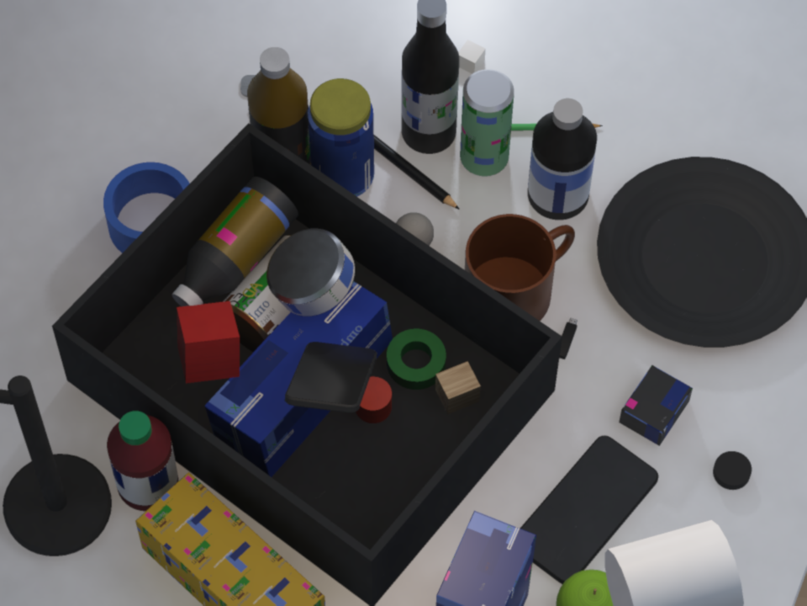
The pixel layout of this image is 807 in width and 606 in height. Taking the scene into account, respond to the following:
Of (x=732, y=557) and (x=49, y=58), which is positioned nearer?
(x=732, y=557)

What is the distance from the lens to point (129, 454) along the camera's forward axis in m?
2.21

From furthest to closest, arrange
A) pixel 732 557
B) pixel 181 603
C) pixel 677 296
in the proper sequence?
1. pixel 677 296
2. pixel 181 603
3. pixel 732 557

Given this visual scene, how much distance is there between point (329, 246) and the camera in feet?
7.53

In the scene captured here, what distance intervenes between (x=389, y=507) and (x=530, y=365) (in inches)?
8.08

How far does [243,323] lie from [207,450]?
162 millimetres

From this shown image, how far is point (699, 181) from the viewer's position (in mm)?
2474

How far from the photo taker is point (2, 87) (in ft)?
8.34

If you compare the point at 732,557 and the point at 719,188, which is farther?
the point at 719,188

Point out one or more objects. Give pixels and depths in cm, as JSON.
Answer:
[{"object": "cylinder", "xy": [376, 401], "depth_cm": 232.4}, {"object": "phone", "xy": [588, 507], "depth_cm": 229.8}]

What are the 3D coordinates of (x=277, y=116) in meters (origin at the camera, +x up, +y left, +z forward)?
(0.190, 0.128, 2.361)

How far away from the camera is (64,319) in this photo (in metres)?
2.27

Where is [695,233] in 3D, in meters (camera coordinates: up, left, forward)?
(0.074, -0.310, 2.453)

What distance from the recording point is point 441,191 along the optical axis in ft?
8.09

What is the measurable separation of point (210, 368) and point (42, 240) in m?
0.29

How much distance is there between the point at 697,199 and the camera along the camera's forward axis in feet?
8.11

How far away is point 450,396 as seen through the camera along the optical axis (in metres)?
2.32

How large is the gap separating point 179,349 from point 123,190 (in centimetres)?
23.2
